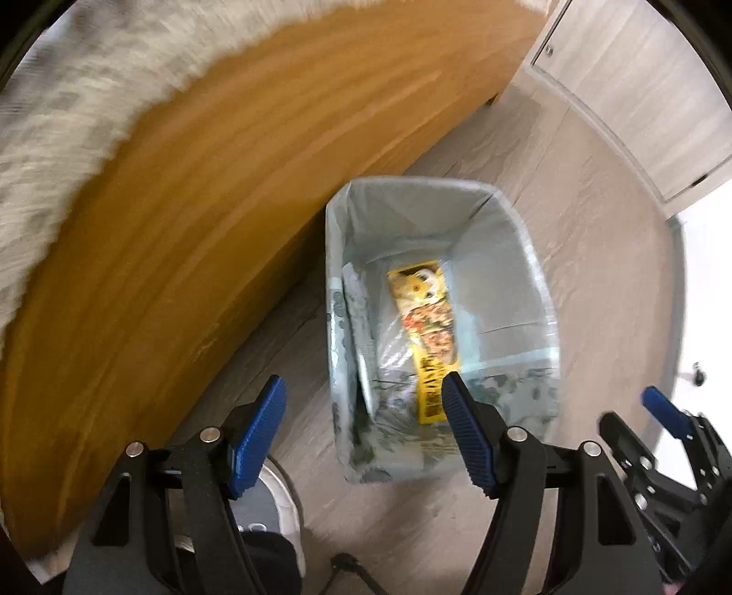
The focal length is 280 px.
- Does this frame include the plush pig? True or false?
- false
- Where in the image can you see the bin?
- <411, 186>
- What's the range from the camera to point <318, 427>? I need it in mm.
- 399 mm
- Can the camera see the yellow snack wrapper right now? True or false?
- true
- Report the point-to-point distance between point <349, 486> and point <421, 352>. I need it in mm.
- 243 mm
